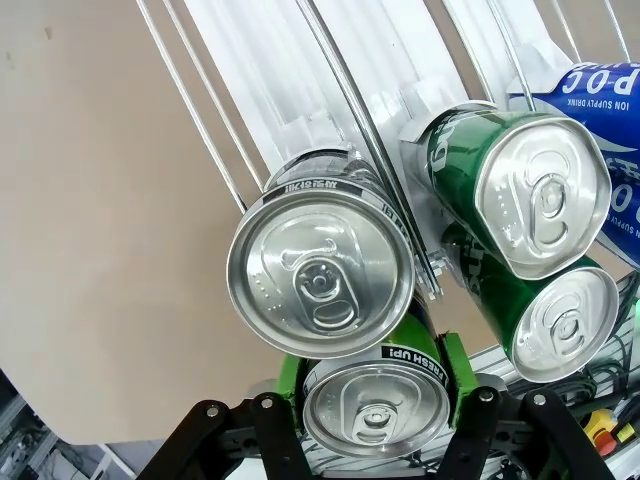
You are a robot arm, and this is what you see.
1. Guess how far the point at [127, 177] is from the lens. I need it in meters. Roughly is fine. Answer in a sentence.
I'd say 0.24 meters.
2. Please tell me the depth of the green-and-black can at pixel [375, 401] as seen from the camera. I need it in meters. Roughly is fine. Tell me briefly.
0.11 meters.
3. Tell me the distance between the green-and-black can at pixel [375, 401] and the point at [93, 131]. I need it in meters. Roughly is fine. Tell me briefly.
Close to 0.27 meters.
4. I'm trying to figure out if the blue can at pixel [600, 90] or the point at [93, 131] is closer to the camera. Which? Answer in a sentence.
The blue can at pixel [600, 90] is closer.
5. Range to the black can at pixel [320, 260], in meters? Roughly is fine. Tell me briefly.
About 0.10 meters.
